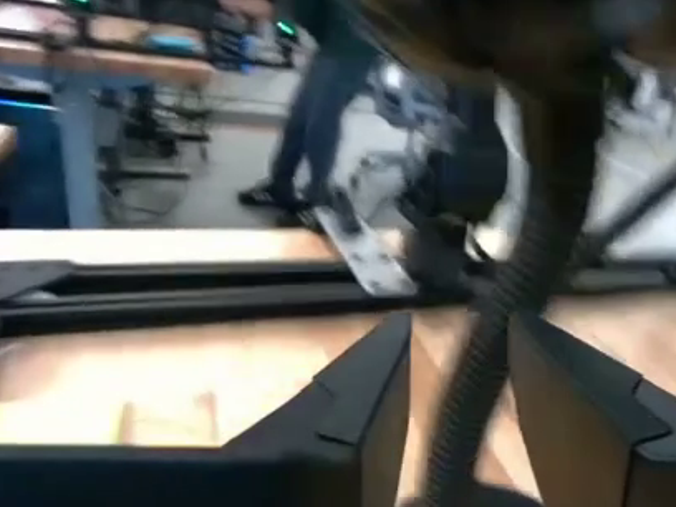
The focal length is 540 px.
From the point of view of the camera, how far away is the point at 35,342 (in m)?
0.422

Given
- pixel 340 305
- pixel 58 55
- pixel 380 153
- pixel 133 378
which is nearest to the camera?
pixel 133 378

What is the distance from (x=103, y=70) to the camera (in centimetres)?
162.7

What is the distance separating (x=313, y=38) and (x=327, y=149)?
18.26 inches

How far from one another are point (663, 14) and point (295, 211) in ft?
8.165

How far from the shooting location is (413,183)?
487mm

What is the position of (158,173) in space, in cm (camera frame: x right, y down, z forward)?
(-87.0, -39.8, 278.8)

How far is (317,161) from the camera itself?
7.701 ft

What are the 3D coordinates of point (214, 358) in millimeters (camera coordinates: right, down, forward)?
(-91, 79, 425)

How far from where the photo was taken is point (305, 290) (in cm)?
49.9

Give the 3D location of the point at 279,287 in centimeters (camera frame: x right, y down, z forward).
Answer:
(-5.1, 3.0, 49.8)

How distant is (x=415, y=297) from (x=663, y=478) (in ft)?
1.503

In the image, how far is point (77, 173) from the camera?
182.2cm

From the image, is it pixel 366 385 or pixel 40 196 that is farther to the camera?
pixel 40 196

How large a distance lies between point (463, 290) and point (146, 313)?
0.927 ft

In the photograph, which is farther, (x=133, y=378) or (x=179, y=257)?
(x=179, y=257)

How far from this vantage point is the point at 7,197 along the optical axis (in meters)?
1.941

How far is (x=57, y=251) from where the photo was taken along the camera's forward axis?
0.525 meters

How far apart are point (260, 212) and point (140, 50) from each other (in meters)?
1.024

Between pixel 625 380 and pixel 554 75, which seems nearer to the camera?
pixel 625 380

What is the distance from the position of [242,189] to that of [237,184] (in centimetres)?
9.0

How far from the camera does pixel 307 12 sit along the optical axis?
1.944 metres

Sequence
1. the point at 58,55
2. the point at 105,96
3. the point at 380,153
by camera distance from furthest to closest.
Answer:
the point at 380,153 → the point at 105,96 → the point at 58,55
